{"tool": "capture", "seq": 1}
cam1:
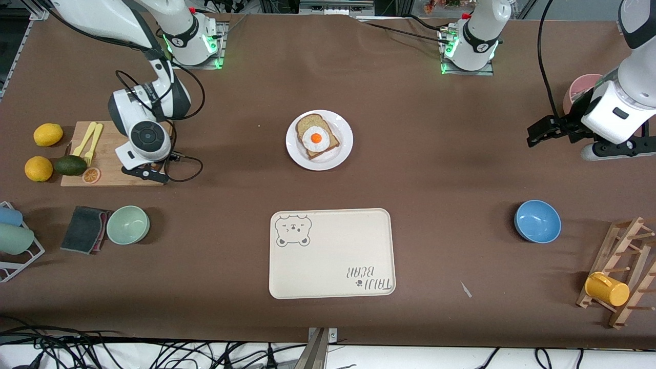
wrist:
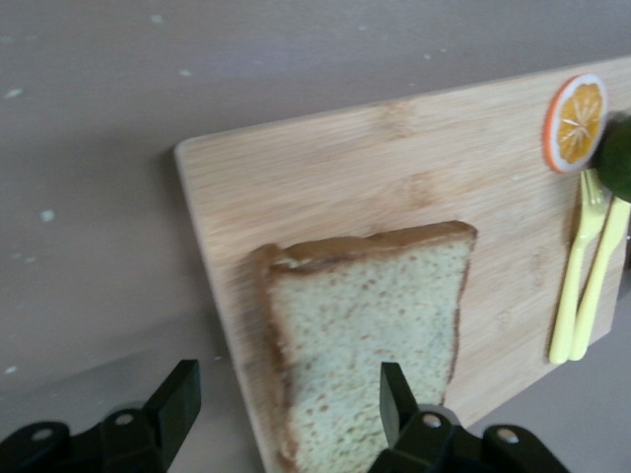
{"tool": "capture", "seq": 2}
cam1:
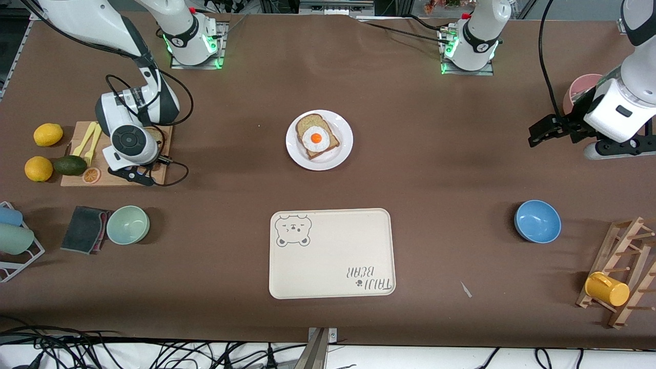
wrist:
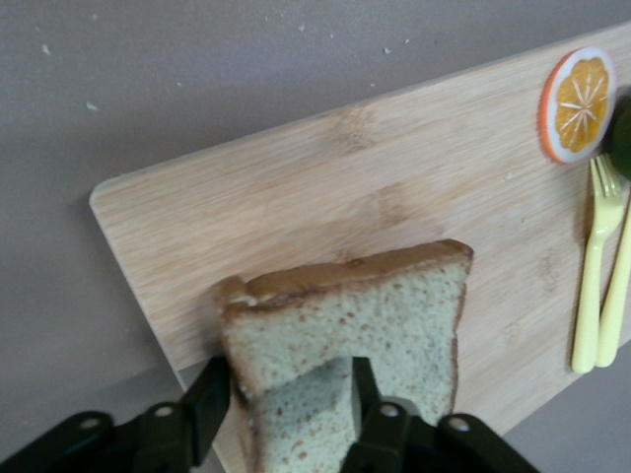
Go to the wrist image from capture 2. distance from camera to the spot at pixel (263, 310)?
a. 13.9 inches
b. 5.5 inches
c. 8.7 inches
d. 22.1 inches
b.
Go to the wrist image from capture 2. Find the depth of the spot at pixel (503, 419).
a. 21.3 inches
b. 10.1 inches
b.
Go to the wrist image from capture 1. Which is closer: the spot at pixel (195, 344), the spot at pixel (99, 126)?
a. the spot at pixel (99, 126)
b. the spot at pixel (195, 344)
a.
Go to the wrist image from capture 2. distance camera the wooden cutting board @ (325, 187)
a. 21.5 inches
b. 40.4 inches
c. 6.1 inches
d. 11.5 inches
c.
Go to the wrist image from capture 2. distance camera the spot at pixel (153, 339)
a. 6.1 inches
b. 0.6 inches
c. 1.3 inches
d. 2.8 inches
a.
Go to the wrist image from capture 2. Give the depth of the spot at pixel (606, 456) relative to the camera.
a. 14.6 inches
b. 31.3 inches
a.
